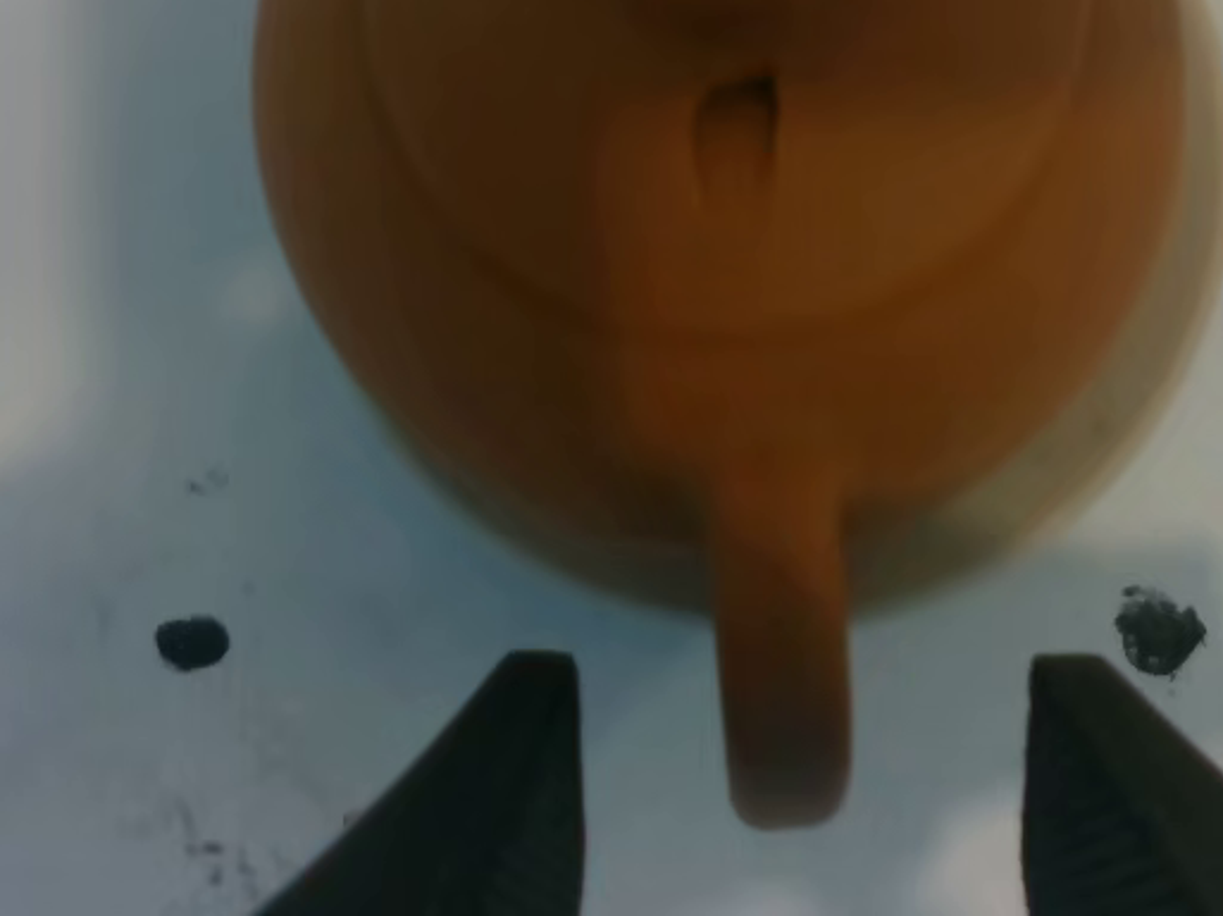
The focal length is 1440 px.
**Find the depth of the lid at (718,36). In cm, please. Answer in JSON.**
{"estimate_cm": 11.0}

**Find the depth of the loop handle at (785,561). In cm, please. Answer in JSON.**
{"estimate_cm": 11.4}

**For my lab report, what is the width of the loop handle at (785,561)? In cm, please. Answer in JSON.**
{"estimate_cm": 1.0}

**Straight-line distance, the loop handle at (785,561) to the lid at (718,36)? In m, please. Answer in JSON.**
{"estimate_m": 0.041}

